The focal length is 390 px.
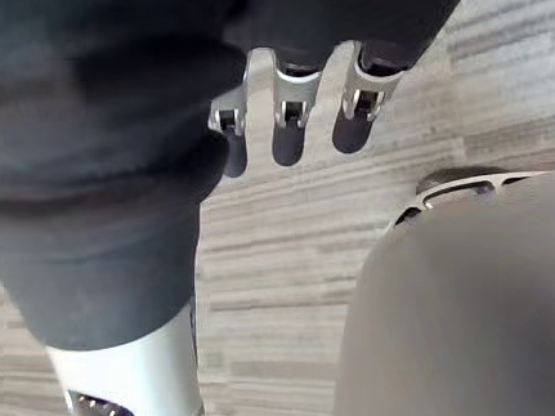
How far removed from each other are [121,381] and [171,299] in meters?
0.019

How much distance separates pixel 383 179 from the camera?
54.4 centimetres

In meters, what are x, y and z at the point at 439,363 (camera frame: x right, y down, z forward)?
(0.062, 0.060, 0.160)

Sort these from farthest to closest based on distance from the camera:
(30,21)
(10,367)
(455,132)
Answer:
1. (10,367)
2. (455,132)
3. (30,21)

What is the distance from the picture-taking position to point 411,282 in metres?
0.140

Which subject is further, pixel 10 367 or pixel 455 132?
pixel 10 367

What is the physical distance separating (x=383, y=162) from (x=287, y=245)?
0.184m

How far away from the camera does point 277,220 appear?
0.604 meters

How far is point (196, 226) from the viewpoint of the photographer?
7.4cm

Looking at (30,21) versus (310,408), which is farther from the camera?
(310,408)

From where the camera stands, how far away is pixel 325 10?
7.7 centimetres

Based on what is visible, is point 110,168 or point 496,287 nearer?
point 110,168

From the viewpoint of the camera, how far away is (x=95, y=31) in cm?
4.7

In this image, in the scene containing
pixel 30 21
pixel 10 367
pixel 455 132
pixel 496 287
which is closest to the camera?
pixel 30 21

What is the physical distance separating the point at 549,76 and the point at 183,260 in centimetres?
54.7

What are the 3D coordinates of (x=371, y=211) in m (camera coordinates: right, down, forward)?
(0.128, 0.005, 0.555)

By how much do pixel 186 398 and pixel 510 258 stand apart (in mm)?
151

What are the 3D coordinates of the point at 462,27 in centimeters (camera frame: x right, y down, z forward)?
(22.5, -22.1, 49.7)

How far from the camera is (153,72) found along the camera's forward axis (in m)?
0.051

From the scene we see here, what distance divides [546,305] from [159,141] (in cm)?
16.1

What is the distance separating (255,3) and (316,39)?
0.067 ft

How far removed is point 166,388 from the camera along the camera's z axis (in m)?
0.080

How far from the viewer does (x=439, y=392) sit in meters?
0.152
